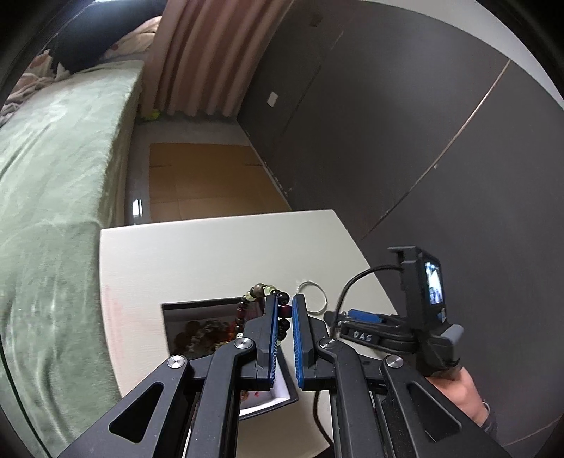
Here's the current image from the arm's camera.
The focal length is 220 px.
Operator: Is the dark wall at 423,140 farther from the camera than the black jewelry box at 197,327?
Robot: yep
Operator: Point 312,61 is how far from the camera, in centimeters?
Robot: ~83.2 cm
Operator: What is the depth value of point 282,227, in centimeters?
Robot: ~37.1 cm
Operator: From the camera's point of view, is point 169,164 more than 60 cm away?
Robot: yep
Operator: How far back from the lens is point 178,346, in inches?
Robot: ~6.9 in
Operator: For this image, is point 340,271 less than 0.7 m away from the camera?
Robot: yep
